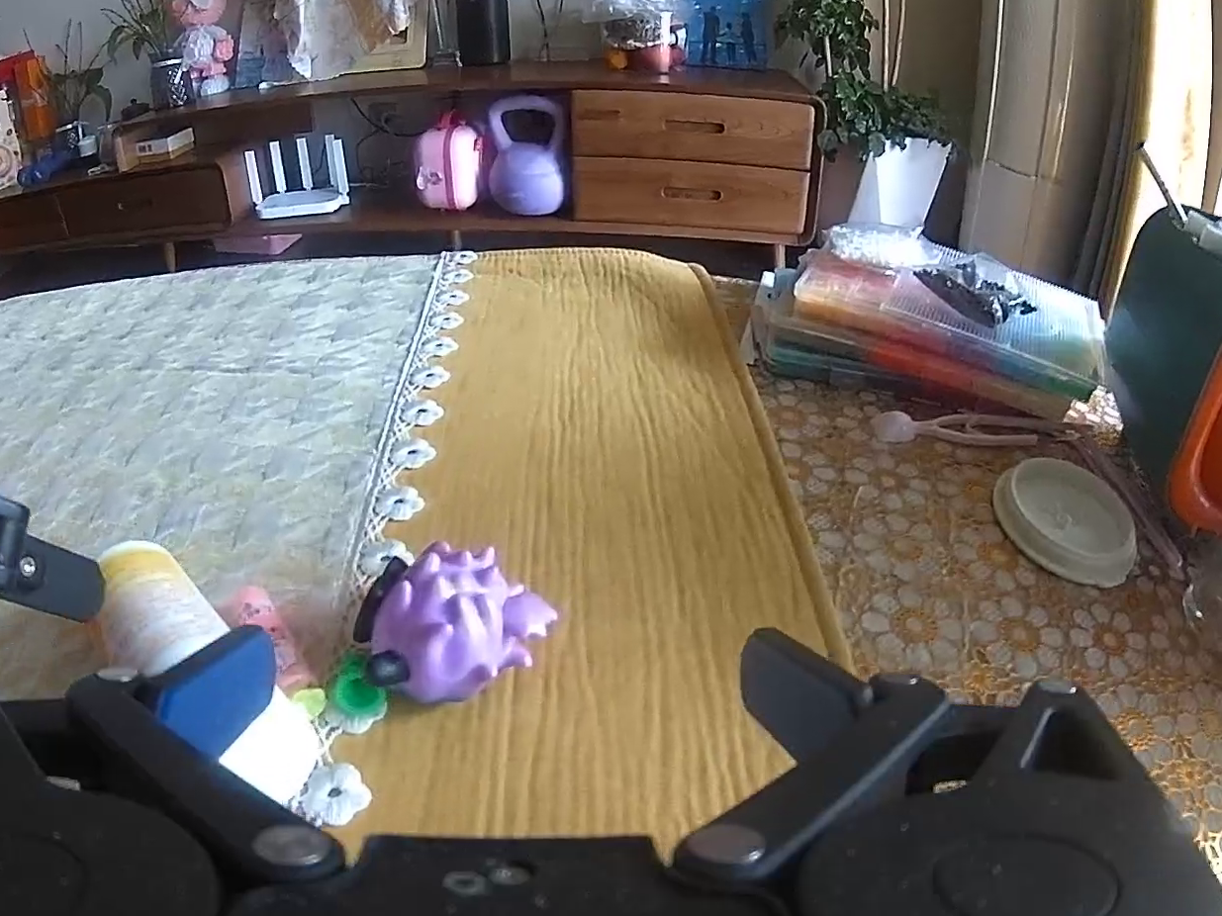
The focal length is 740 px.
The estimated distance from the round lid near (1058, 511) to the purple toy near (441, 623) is 29 cm.
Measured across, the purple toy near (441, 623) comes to 5 cm.
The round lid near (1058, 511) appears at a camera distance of 28 cm.
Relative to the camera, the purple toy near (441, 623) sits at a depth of 21 cm.
